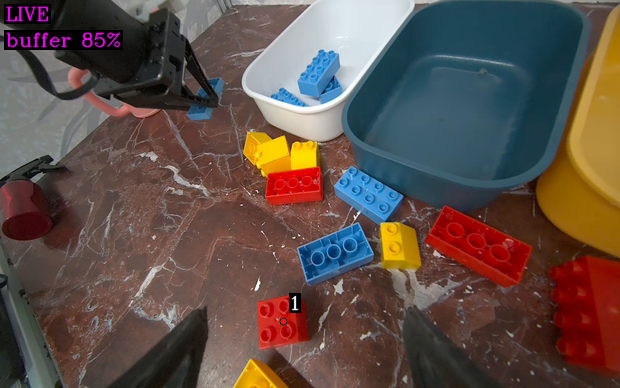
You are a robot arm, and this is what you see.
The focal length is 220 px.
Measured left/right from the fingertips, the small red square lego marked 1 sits 16 mm left.
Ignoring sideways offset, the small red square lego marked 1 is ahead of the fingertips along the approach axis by 48 mm.
